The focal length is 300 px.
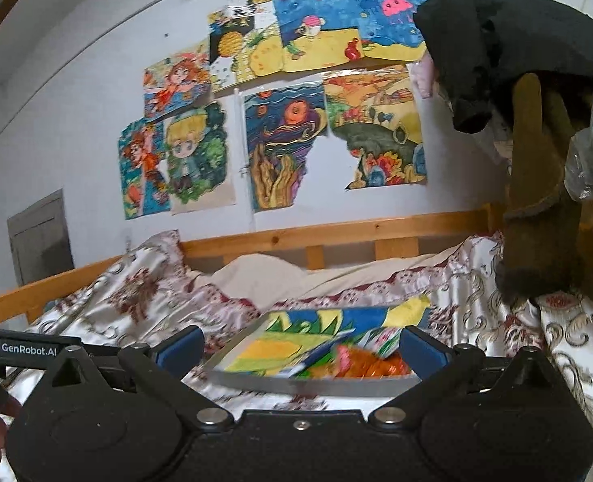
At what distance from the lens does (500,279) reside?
1.274 ft

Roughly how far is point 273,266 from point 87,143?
1058 millimetres

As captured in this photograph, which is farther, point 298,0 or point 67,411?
point 298,0

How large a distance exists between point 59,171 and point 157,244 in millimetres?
947

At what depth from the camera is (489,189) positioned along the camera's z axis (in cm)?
73.9

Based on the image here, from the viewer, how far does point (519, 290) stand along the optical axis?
365 mm

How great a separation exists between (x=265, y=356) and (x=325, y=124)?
0.646m

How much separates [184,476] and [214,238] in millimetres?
902

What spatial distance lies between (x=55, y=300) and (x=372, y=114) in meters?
0.979

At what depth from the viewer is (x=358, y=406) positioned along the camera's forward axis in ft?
1.101

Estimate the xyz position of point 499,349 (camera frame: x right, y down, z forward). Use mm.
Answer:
(284, 149, 336)

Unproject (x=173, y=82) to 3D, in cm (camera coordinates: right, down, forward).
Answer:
(-44.8, -57.9, 93.2)

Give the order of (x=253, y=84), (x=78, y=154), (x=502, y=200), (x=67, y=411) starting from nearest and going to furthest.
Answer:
(x=67, y=411), (x=502, y=200), (x=253, y=84), (x=78, y=154)

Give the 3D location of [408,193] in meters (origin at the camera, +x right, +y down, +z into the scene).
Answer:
(0.314, -0.137, 0.808)

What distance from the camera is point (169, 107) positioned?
0.949 m

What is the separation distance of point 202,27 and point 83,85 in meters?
0.707

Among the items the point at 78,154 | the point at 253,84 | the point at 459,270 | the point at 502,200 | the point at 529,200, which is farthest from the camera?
the point at 78,154

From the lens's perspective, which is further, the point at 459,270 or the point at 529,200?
the point at 459,270

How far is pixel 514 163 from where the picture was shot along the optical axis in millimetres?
366

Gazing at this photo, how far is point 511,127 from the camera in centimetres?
42.6

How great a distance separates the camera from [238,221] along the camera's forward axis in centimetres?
94.5

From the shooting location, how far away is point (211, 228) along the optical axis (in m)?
0.972

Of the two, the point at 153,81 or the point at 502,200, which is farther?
the point at 153,81
